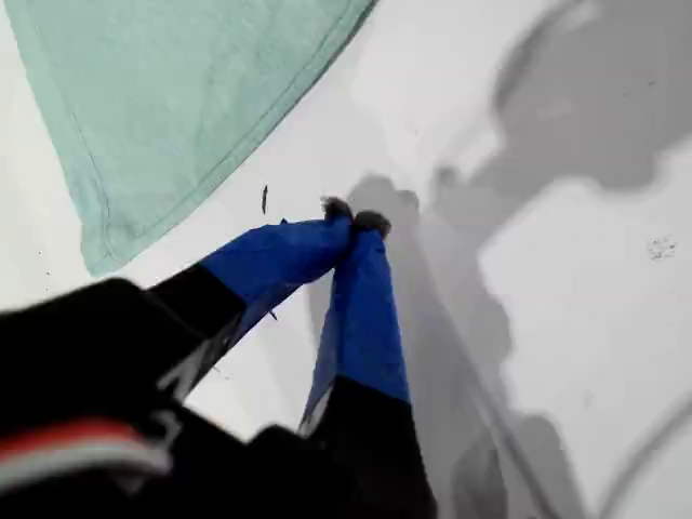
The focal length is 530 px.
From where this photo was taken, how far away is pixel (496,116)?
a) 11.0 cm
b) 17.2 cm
b
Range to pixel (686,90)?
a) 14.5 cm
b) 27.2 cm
a
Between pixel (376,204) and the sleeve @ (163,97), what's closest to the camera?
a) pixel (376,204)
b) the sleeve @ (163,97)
a
